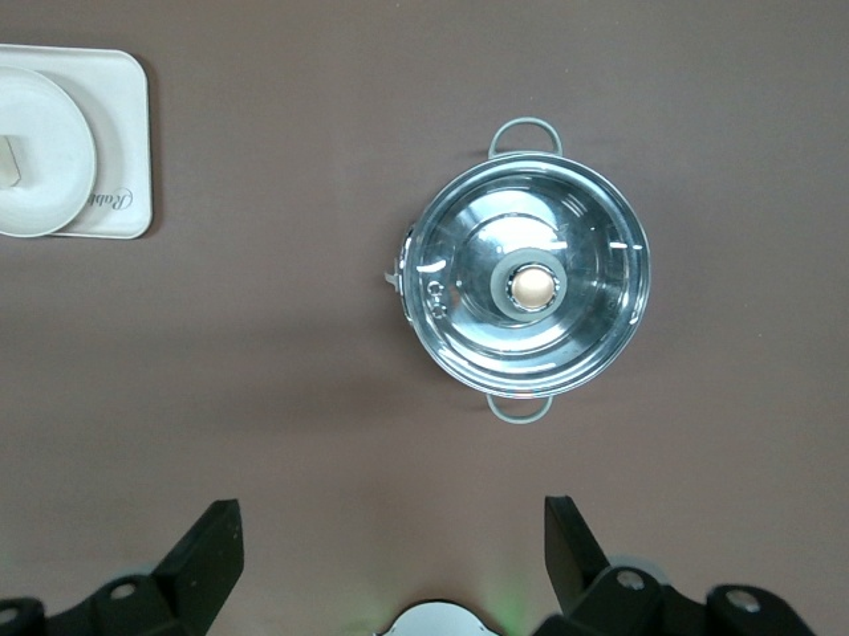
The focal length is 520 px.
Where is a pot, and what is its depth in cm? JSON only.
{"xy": [527, 290], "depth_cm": 46.5}
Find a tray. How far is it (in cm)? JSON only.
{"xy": [120, 147], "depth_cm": 62.5}
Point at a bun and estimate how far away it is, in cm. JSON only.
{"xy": [7, 160], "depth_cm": 63.1}
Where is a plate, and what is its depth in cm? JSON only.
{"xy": [47, 153], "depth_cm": 62.9}
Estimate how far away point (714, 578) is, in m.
0.69
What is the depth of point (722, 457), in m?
0.66
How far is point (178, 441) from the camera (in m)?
0.69
